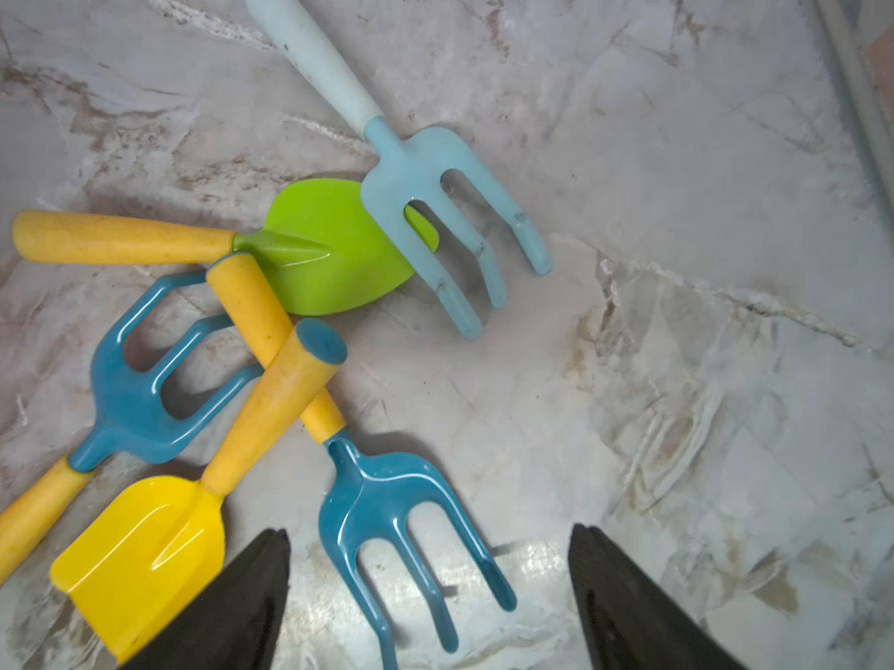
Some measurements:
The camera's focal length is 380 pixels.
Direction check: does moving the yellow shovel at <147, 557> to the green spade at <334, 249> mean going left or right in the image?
Right.

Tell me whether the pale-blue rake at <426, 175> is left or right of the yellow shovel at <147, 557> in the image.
Right.

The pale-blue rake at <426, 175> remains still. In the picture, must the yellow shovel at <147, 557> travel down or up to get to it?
Up.

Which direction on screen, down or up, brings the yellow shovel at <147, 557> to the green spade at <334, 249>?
Up.

